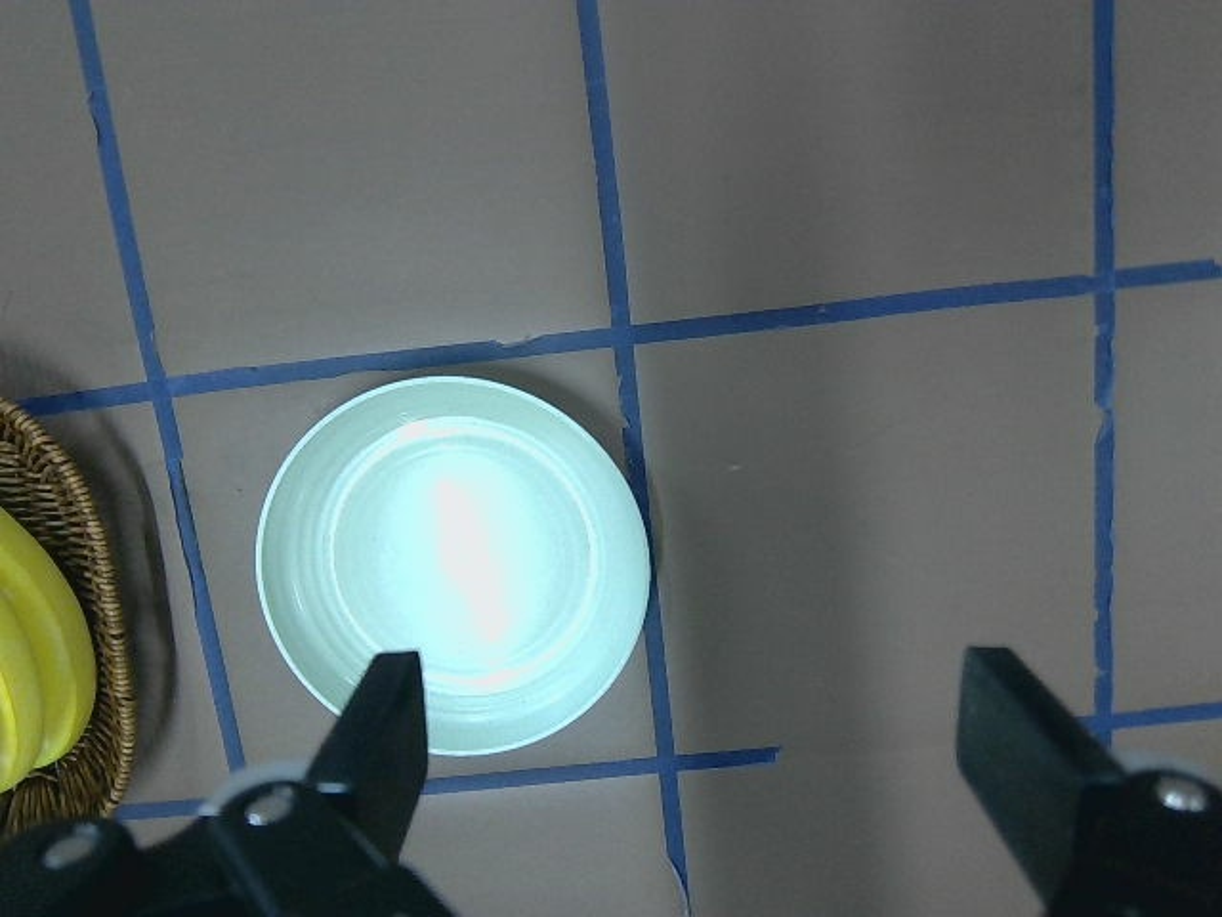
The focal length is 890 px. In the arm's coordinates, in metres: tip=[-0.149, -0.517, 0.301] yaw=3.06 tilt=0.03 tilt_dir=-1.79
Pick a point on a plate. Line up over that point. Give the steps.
Plate: pixel (447, 520)
Going straight down, the gripper lands at: (659, 428)
Offset right in the picture ≈ -0.111 m
Offset up in the picture ≈ -0.046 m
Picture right, in the arm's axes = (cos(yaw), sin(yaw)) = (cos(3.06), sin(3.06)) = (-0.997, 0.082)
Picture up, in the arm's axes = (-sin(yaw), cos(yaw)) = (-0.082, -0.997)
Move = offset right × picture right + offset up × picture up = -0.111 × (-0.997, 0.082) + (-0.046) × (-0.082, -0.997) = (0.114, 0.037) m
Goal = tip + move = (-0.149, -0.517) + (0.114, 0.037) = (-0.035, -0.480) m
Length of the move = √(0.114² + 0.037²) = 0.120 m
Lined up before the move (within 0.02 m)? 0.120 ≥ 0.02, so no
